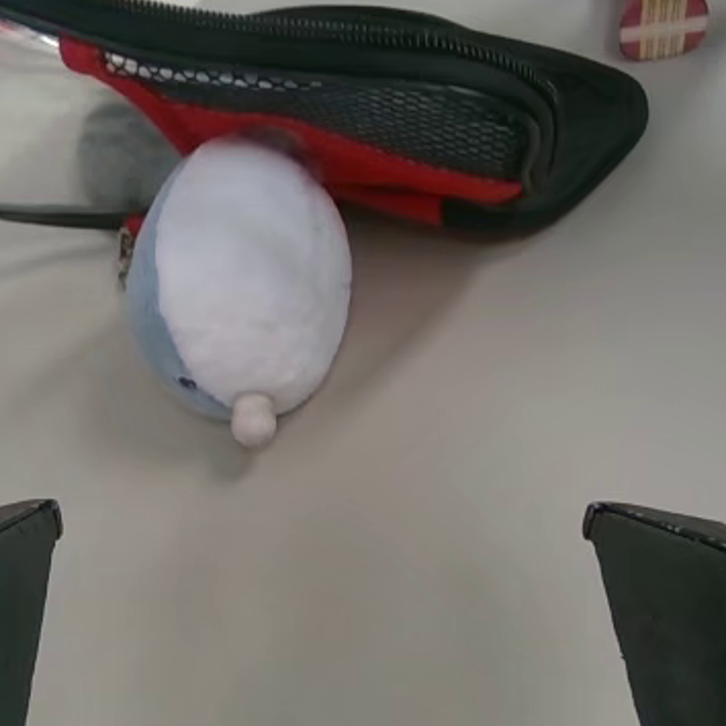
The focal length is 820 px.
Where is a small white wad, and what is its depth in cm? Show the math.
Location: (242, 283)
Edge pixels: (170, 387), (314, 179)
Apparent size = sqrt((314 - 170)^2 + (387 - 179)^2) = 253 px
True size ≈ 7.5 cm
Distance = focal length * true size / apparent size = 820 * 7.5 / 253 = 24.3 cm
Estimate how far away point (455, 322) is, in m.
0.26
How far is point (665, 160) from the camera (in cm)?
27.9
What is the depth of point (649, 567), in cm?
9.0
